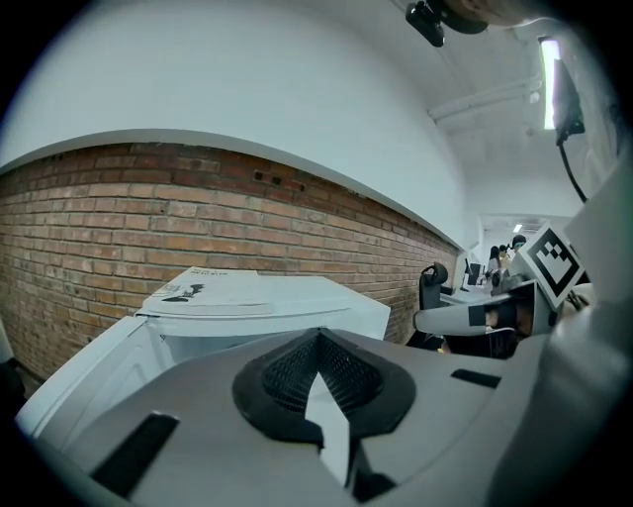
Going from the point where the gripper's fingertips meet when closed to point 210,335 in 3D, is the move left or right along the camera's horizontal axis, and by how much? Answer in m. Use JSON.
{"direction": "left", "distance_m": 0.157}

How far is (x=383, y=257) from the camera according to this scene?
954 millimetres

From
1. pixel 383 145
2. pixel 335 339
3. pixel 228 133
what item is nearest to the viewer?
pixel 335 339

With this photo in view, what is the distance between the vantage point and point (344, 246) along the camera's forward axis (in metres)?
0.782

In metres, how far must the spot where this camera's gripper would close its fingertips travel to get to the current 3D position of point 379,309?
0.219

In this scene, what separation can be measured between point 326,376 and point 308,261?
0.601 metres

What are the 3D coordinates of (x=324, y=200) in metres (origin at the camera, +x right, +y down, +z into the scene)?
(0.042, -0.269, 0.696)

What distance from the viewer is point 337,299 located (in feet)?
1.045

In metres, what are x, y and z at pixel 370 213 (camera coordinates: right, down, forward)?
(0.327, -0.257, 0.854)

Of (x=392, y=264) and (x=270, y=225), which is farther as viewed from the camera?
(x=392, y=264)

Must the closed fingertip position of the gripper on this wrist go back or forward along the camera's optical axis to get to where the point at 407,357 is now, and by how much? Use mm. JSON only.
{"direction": "back", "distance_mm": 50}

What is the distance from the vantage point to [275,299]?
0.865ft

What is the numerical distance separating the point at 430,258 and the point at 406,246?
607 millimetres

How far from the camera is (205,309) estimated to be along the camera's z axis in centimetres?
16.7

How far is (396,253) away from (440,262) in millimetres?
1151

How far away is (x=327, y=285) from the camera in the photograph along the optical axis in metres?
0.425

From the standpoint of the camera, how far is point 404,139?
2.594 ft

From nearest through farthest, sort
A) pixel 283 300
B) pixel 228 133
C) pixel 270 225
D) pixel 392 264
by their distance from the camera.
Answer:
1. pixel 283 300
2. pixel 228 133
3. pixel 270 225
4. pixel 392 264

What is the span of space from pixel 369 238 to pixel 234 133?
81.9 centimetres

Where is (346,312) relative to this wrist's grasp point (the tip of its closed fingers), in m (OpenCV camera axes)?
(0.051, 0.055, 0.165)

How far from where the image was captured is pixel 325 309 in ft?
0.861

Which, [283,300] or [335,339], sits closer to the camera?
[335,339]

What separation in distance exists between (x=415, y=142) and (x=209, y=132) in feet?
4.405

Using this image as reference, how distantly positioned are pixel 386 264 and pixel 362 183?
1.938 ft

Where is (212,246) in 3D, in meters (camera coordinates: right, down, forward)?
(-0.384, -0.037, 0.488)

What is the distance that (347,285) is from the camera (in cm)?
82.0
